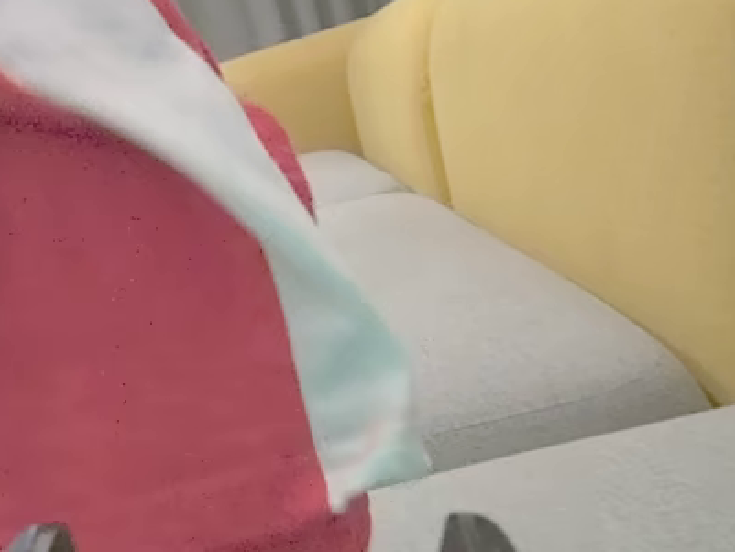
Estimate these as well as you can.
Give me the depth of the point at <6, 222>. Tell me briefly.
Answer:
Somewhere near 7.7 inches.
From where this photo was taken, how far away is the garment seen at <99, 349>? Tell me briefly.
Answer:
It's roughly 7.6 inches from the lens.
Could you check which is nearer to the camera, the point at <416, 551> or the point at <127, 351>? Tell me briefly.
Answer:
The nearer one is the point at <127, 351>.
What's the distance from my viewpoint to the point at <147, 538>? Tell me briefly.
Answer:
Its depth is about 7.3 inches.
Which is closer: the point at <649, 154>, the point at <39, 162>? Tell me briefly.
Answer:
Closer: the point at <39, 162>
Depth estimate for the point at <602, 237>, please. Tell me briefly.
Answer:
Close to 35.2 inches.
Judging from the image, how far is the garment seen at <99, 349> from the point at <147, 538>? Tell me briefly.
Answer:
I'd say 1.7 inches.
